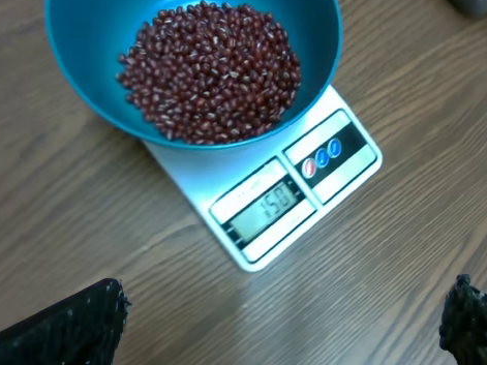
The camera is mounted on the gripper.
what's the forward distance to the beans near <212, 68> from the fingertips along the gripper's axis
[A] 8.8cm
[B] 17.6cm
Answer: B
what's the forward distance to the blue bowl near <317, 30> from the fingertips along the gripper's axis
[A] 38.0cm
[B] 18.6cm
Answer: B
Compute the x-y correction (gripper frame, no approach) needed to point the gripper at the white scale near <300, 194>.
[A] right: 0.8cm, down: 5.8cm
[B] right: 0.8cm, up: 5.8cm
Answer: A
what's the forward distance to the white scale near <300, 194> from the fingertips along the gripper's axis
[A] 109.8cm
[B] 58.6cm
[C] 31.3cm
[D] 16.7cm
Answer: D
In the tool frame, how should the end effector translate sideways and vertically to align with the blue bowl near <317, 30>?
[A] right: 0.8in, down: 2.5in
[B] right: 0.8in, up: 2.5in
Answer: B
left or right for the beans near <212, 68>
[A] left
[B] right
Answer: A
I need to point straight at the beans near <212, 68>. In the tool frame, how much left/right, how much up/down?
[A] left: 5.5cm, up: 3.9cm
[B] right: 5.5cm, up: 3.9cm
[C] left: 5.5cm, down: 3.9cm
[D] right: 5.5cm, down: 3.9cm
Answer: A
